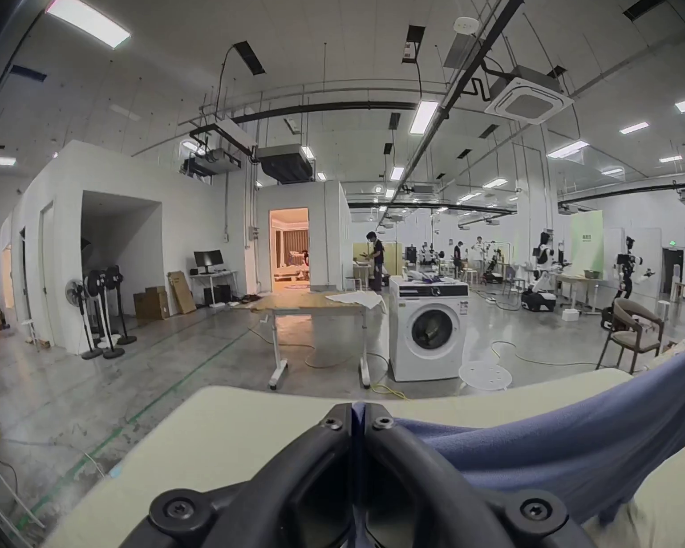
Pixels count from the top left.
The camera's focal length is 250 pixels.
### Compared with pixel <288, 104>, is pixel <535, 413> closer to the camera?
Yes.

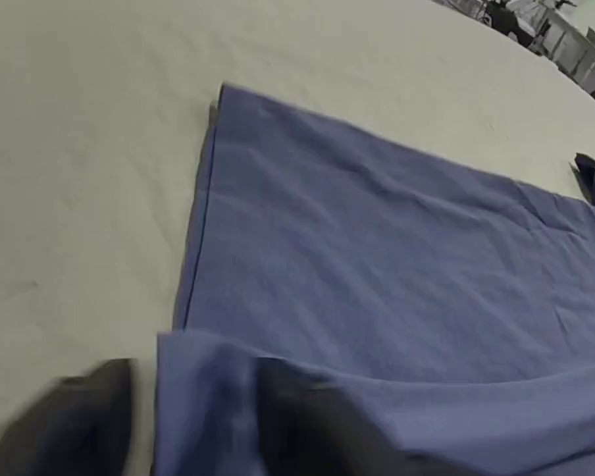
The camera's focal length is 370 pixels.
### Compared with pixel <513, 105>, is pixel <459, 386> closer to the camera?
Yes.

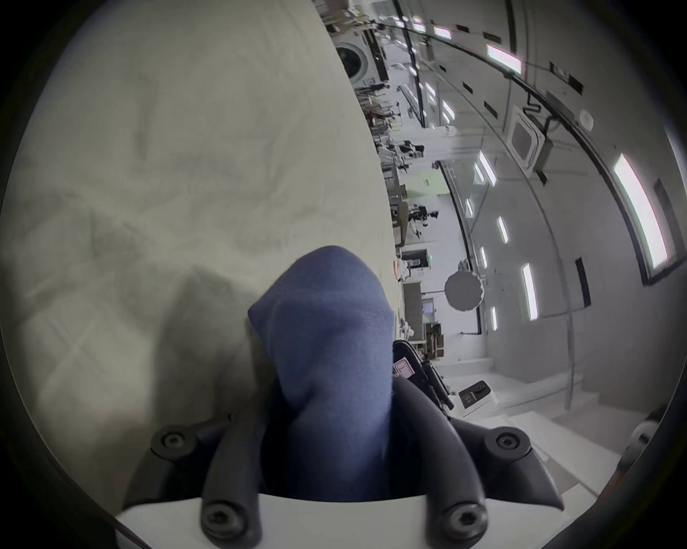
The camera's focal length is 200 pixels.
### Compared with pixel <417, 322>, is pixel <440, 178> closer to the camera?
No.

